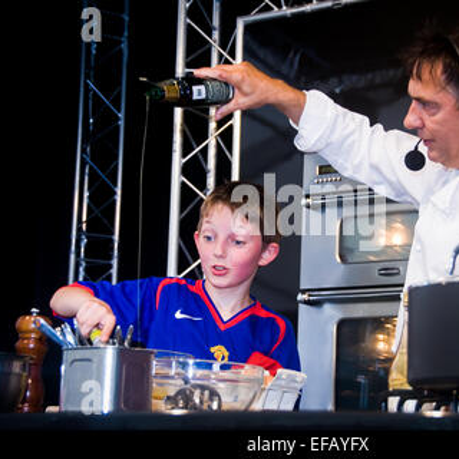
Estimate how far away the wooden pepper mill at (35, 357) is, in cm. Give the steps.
Endpoints: (32, 308), (28, 412)
Physical size ~ 20.8 cm
Size in pixels = sqrt((32 - 28)**2 + (412 - 308)**2) = 104 px
Focal length ~ 850 px
Depth = focal length * physical size / size in pixels = 850 * 20.8 / 104 = 170.0 cm
